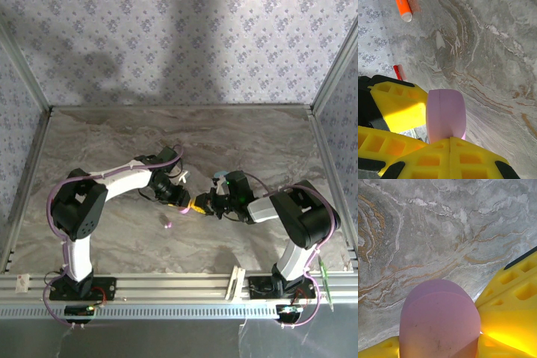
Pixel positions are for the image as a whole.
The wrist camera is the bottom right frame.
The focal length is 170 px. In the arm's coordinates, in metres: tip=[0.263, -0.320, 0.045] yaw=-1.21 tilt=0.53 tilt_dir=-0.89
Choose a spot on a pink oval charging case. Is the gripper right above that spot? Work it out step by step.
Pink oval charging case: at (440, 330)
Spot straight below the gripper: (436, 346)
Gap right in the image ≈ -0.003 m
Gap up in the image ≈ 0.017 m
Image right, in the arm's axes = (cos(yaw), sin(yaw)) = (cos(-1.21), sin(-1.21)) = (0.353, -0.936)
Image up, in the arm's axes = (-sin(yaw), cos(yaw)) = (0.936, 0.353)
Move = gap right * image right + gap up * image up = -0.003 * (0.353, -0.936) + 0.017 * (0.936, 0.353) = (0.015, 0.009) m
Target = tip + move = (0.263, -0.320) + (0.015, 0.009) = (0.278, -0.311) m
Length of the move = sqrt(0.015^2 + 0.009^2) = 0.017 m
Lined up (within 0.02 m)? 0.017 < 0.02, so yes
